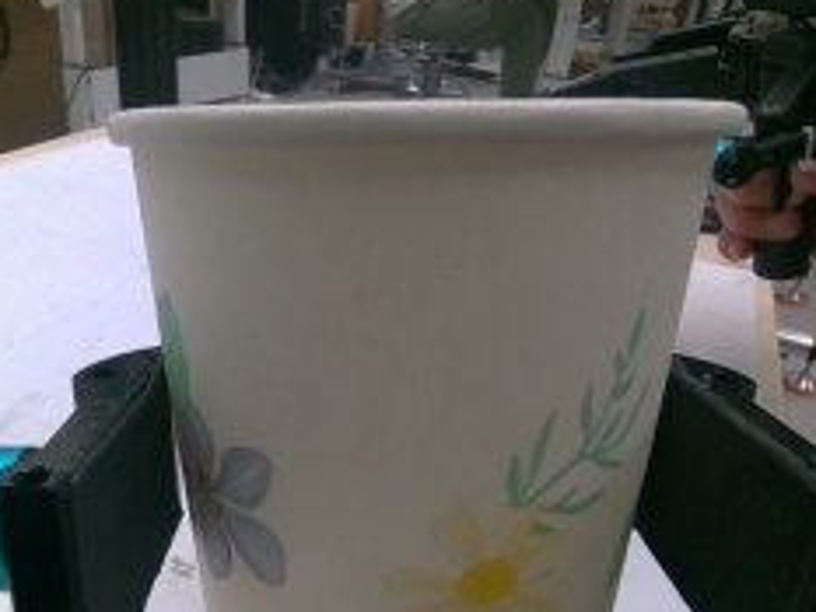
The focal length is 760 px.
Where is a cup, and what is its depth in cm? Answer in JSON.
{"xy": [422, 257], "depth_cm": 6.7}
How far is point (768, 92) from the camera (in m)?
0.29
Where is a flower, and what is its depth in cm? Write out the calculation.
Pixel: (488, 596)
Opposite edges: (386, 585), (544, 585)
Span in the image = 544 - 386 = 158 px
Real span ≈ 1.8 cm
Distance from the camera = focal length * real span / span in the image = 760 * 1.8 / 158 = 8.7 cm
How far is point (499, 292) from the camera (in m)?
0.07
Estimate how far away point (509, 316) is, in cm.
7.0
